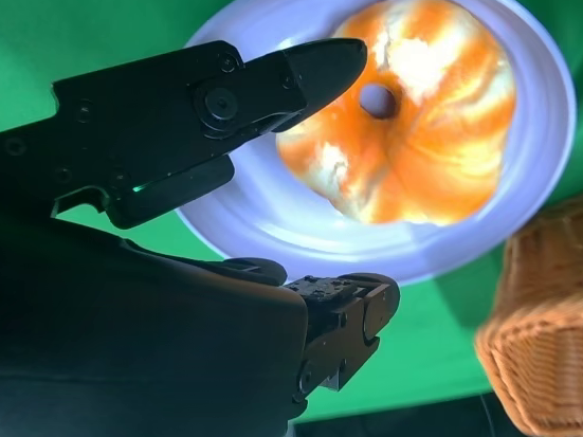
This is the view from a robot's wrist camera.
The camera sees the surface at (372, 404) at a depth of 0.46 metres.
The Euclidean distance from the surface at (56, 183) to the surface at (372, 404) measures 0.47 metres.
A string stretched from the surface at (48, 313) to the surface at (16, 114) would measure 0.19 metres.
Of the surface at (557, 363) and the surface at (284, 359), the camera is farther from the surface at (557, 363).
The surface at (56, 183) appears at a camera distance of 0.07 metres.
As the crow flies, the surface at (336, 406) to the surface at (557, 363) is 0.25 metres.
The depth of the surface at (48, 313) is 0.05 metres.
